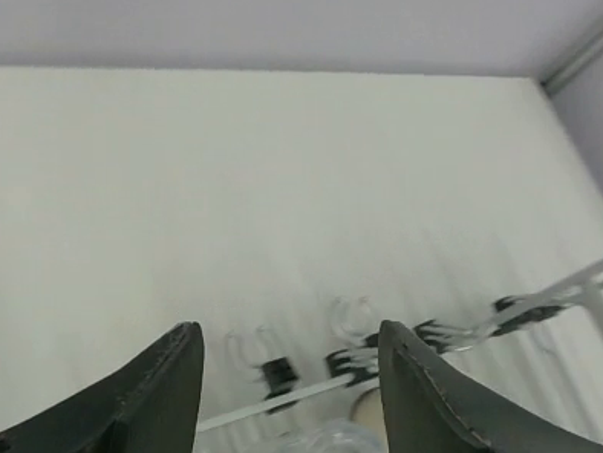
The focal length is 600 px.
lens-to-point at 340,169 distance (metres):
0.644
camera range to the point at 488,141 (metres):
0.787
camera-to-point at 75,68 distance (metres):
0.562
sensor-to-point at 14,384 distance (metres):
0.400
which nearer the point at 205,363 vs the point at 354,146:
point at 205,363
